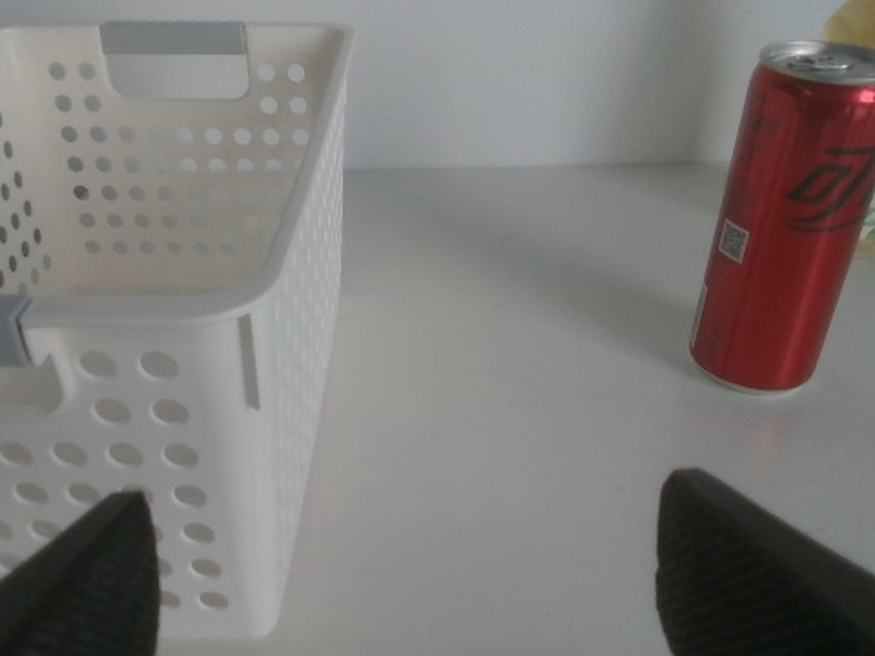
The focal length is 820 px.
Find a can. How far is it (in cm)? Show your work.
Pixel: (790, 219)
Edge pixels: (752, 388), (839, 44)
Span in pixels = √((839 - 752)² + (388 - 44)²) = 355 px
Actual span ≈ 14.9 cm
Distance = focal length · actual span / span in pixels = 820 · 14.9 / 355 = 34.4 cm
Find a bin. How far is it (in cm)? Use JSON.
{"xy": [81, 328], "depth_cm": 18.5}
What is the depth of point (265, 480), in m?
0.230
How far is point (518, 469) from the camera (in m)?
0.343
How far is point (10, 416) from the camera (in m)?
0.210
